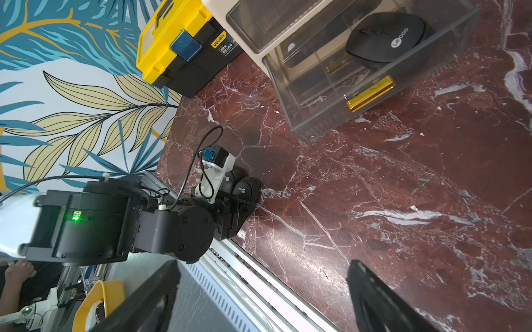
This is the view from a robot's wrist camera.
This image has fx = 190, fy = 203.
gripper to the gold handle near (385, 84) move?? left right up down fwd back -> Shift 12.9 cm to the right, 6.9 cm up and 14.8 cm forward.
how far forward along the tool axis is the black mouse relative to the finger tips -> 19.5 cm in the pointing direction.
How far up or down in the gripper frame must the TCP shift to be aligned with the black mouse? -> Should be 11.7 cm up.
Lateral shift needed to align the end effector with the black mouse? -> Should be 14.4 cm to the right.
